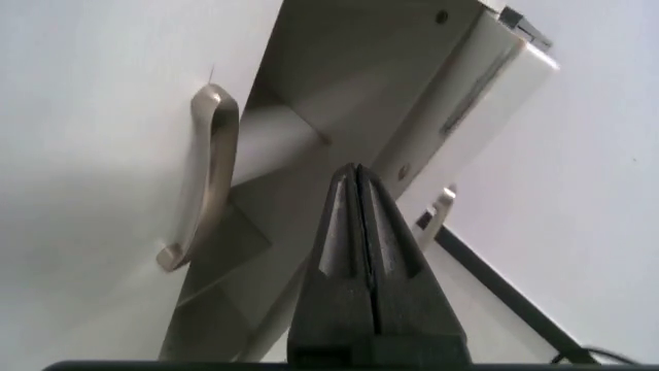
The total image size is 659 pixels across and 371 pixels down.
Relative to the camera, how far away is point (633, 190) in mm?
964

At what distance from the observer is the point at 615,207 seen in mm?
1016

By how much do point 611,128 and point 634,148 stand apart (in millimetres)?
94

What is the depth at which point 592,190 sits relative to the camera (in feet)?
3.389

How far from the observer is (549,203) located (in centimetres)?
111.3

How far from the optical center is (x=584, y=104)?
3.002ft

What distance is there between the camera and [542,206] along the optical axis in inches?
44.45

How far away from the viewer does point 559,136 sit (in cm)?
100.7

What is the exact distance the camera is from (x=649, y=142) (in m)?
0.908

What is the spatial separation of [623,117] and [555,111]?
158 mm

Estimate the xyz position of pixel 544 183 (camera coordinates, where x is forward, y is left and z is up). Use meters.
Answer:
(1.085, -0.709, 0.015)

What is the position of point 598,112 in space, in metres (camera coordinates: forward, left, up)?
(0.908, -0.746, 0.207)

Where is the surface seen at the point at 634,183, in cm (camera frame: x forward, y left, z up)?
(96.2, -89.7, 1.3)

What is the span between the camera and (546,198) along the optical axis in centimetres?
110.8
